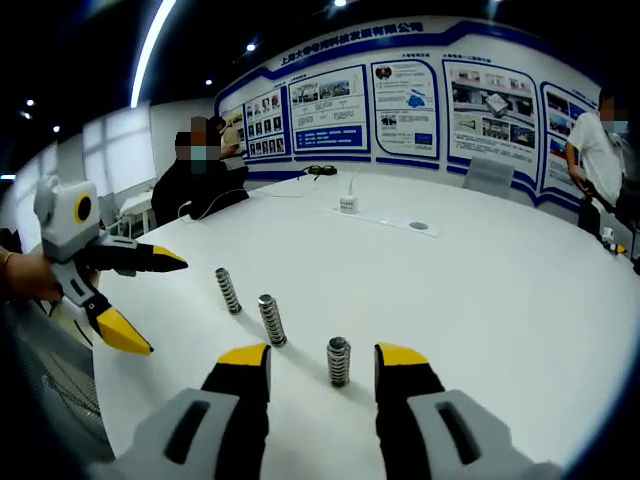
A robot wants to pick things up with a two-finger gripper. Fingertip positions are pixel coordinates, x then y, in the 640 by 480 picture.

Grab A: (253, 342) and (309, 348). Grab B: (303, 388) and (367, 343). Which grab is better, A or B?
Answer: B

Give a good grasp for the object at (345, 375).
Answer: [[318, 367], [360, 365]]

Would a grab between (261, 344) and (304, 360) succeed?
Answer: No

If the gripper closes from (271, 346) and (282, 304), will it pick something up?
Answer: Yes

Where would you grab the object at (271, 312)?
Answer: [[253, 333], [292, 313]]

